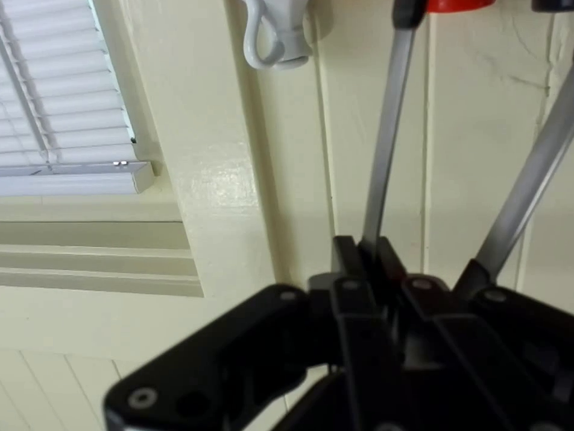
Point <379, 74> sits 351 mm from the camera.
The depth of point <180, 294> is 494 mm.
The real-world distance between point <133, 20> and point <53, 200> is approximately 378 mm.
